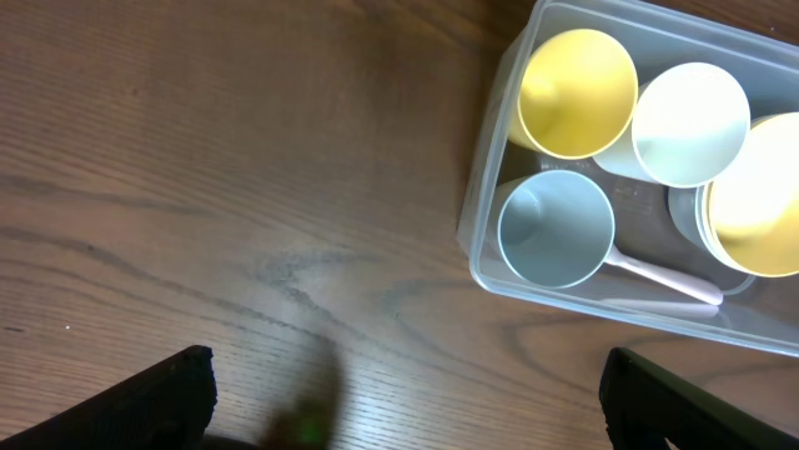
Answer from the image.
Please work out how wide the white cup at <678, 145> is. No need to be exact.
7 centimetres
Estimate the camera's range to the white cup at <678, 145>. No need to be exact.
27 centimetres
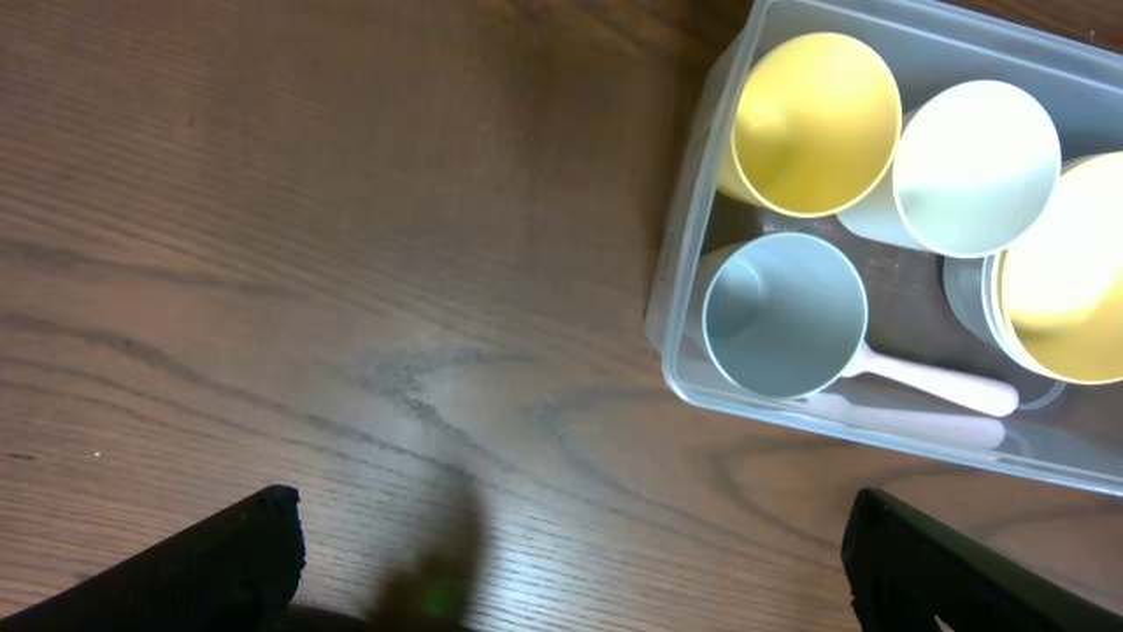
Estimate the camera's range to the container at <944, 46>. No need to be exact.
25 centimetres
